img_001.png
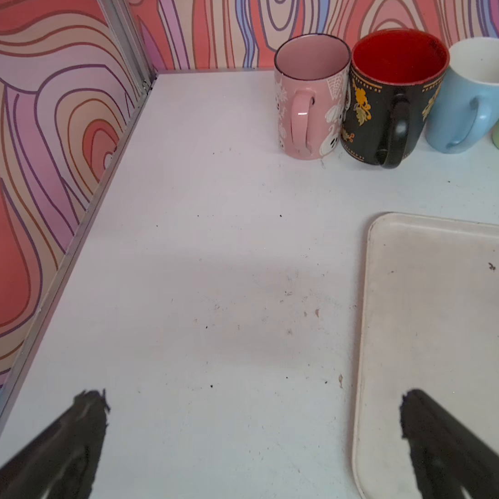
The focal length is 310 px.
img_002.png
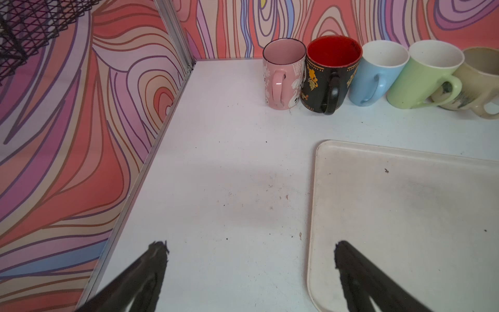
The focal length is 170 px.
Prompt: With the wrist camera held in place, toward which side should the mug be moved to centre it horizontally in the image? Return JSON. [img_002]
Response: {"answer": "left"}

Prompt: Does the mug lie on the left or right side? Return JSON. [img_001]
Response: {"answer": "right"}

